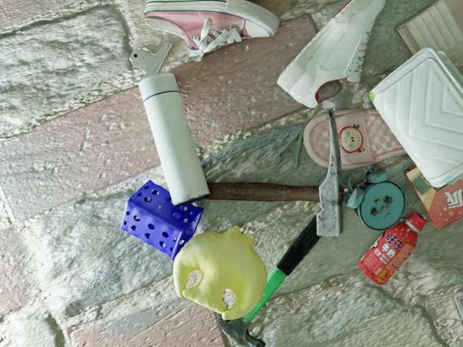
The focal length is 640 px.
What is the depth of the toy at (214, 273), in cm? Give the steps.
Edges: (172, 273), (267, 273)
Physical size across the view ≈ 16.7 cm
Apparent size = 267 − 172 = 95 px
Distance = focal length × physical size ÷ apparent size = 640 × 16.7 ÷ 95 = 112.5 cm
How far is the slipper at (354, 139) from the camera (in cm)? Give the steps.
Edges: (305, 150), (394, 135)
Physical size across the view ≈ 15.5 cm
Apparent size = √((394 − 305)² + (150 − 135)²) = 90 px
Distance = focal length × physical size ÷ apparent size = 640 × 15.5 ÷ 90 = 110.2 cm
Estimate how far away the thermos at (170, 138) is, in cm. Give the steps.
Edges: (155, 74), (193, 201)
Physical size across the view ≈ 23.3 cm
Apparent size = √((193 − 155)² + (201 − 74)²) = 133 px
Distance = focal length × physical size ÷ apparent size = 640 × 23.3 ÷ 133 = 112.1 cm
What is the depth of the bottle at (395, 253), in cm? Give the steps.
Edges: (422, 216), (368, 277)
Physical size across the view ≈ 14.3 cm
Apparent size = √((422 − 368)² + (277 − 216)²) = 81 px
Distance = focal length × physical size ÷ apparent size = 640 × 14.3 ÷ 81 = 113.0 cm
